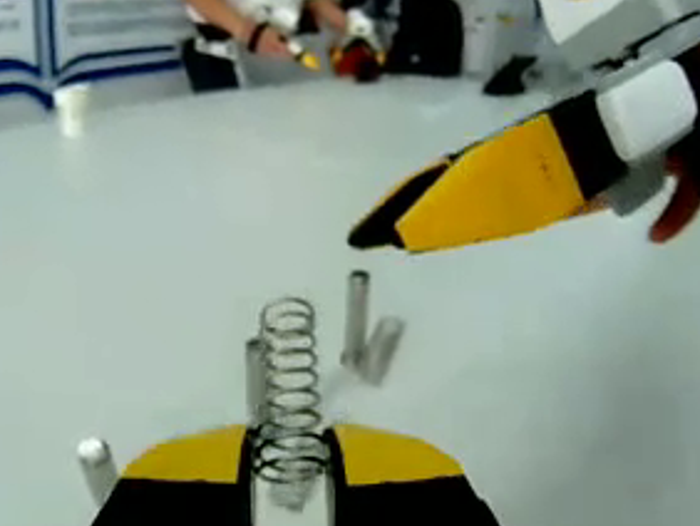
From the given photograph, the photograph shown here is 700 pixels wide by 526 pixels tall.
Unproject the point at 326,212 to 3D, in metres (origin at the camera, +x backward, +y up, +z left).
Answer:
(-0.540, 0.052, 0.024)

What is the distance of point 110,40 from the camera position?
6.937 ft

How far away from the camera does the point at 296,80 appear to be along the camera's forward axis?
1.601 m

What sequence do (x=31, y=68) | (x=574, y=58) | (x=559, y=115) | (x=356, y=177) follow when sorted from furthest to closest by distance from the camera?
(x=31, y=68) > (x=356, y=177) > (x=574, y=58) > (x=559, y=115)

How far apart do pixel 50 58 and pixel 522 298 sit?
2271mm

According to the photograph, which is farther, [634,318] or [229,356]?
[634,318]

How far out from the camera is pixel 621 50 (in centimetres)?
17.7

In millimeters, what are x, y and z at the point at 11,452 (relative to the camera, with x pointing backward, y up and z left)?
(-211, -103, 162)

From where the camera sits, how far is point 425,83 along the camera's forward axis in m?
1.668

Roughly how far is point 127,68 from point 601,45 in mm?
2525

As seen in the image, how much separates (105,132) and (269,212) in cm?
53.3

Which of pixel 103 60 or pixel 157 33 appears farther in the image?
pixel 157 33

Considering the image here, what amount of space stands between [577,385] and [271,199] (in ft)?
1.254

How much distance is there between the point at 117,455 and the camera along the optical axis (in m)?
0.227

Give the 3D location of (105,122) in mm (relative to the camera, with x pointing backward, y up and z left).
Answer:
(-969, 280, 500)

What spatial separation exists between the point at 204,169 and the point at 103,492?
0.552m

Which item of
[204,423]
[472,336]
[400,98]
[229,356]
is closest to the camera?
[204,423]

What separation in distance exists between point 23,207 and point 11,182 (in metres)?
0.121

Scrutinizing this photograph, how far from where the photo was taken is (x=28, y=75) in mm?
1842

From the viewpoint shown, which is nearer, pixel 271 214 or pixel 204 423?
pixel 204 423

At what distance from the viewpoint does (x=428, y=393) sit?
287mm

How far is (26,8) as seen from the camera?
1.710 metres

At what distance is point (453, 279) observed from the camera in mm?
410
